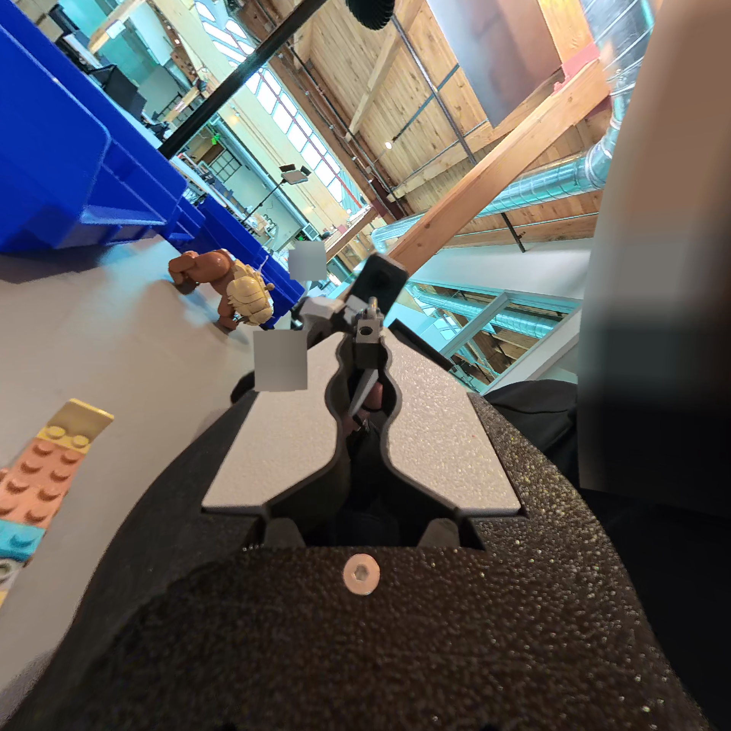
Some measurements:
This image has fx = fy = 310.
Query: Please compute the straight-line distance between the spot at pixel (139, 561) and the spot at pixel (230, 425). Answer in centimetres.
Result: 3.3 cm
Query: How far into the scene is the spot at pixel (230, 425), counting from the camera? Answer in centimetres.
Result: 8.1 cm
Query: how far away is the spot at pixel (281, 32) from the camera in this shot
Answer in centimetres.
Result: 115.8 cm
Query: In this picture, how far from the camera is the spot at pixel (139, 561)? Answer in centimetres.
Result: 5.4 cm
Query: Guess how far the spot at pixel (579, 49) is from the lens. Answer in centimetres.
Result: 164.4 cm
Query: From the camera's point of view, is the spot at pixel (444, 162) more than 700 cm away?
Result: no
